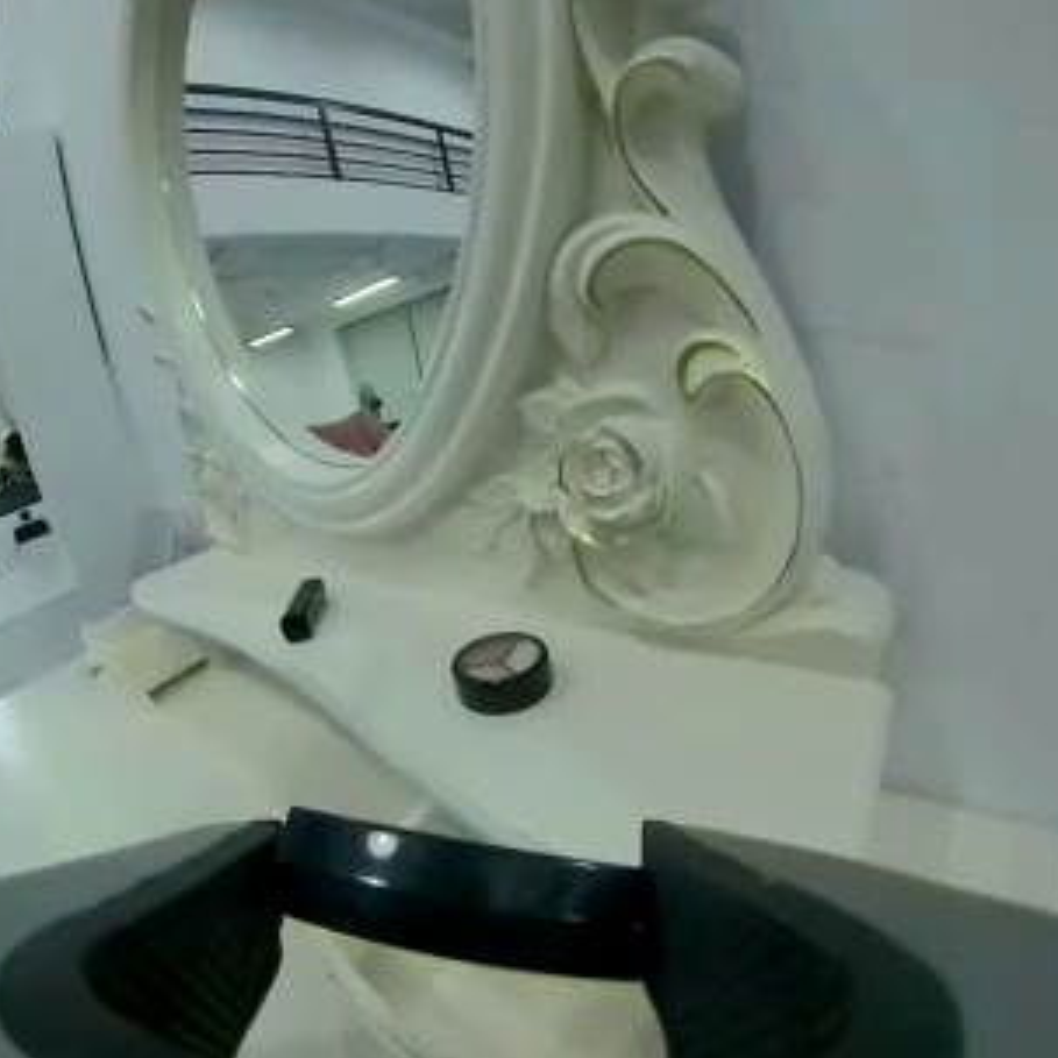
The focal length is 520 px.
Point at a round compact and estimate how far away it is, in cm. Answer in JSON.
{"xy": [497, 672], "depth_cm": 24.6}
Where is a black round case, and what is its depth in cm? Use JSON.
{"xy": [396, 881], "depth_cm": 7.6}
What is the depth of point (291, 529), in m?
0.50
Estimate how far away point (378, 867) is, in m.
0.08
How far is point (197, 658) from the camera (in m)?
0.54
